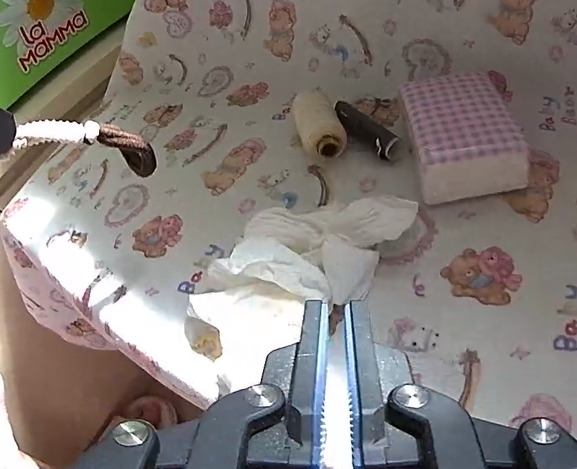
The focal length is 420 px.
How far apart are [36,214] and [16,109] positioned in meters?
0.206

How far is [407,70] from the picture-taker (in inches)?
10.01

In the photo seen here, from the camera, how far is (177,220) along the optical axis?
233 millimetres

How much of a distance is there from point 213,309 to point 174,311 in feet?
0.070

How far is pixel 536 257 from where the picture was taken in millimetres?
158

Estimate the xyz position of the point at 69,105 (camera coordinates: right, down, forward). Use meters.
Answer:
(-0.240, -0.132, 0.399)

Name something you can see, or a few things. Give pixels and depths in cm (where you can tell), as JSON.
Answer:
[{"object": "crumpled white tissue", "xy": [323, 242], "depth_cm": 17.4}, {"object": "pink checked tissue pack", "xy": [464, 136], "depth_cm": 17.4}, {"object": "cream thread spool", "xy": [317, 123]}, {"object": "dark spool", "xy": [371, 132], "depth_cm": 21.5}]

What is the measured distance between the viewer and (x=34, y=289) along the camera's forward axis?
1.169 feet

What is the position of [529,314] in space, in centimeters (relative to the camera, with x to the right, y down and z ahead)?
(9.2, 3.3, 14.4)

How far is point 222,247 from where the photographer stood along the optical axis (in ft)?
0.692

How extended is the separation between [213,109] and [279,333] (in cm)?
19.2

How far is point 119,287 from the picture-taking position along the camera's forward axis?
213 mm

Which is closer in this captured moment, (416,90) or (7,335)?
(416,90)

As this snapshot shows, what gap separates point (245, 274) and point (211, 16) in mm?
240

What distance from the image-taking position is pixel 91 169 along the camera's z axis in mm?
297

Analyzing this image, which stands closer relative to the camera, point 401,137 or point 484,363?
point 484,363

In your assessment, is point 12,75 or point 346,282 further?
point 12,75

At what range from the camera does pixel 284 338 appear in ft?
0.560
